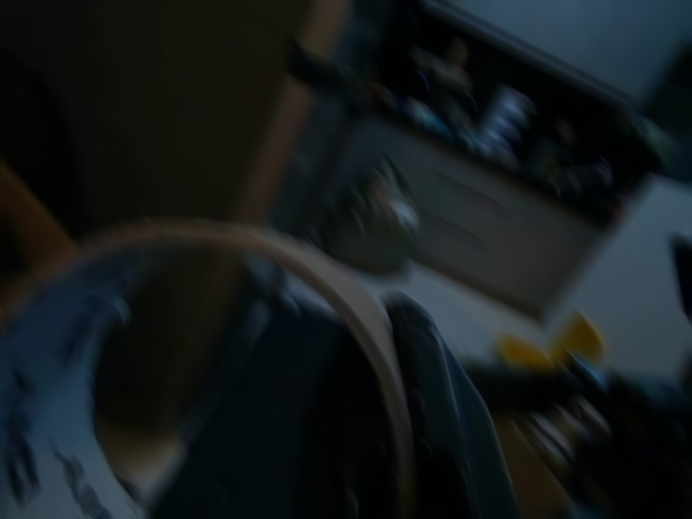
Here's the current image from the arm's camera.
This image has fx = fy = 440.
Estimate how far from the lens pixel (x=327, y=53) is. 66 centimetres
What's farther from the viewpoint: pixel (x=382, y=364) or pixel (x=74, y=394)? Pixel (x=74, y=394)
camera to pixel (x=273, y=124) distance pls 70 centimetres
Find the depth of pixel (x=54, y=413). 10 centimetres
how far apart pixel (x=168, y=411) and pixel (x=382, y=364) 94 centimetres
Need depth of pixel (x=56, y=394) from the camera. 10 centimetres
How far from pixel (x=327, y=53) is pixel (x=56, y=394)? 65 centimetres
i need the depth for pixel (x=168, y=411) 88 centimetres
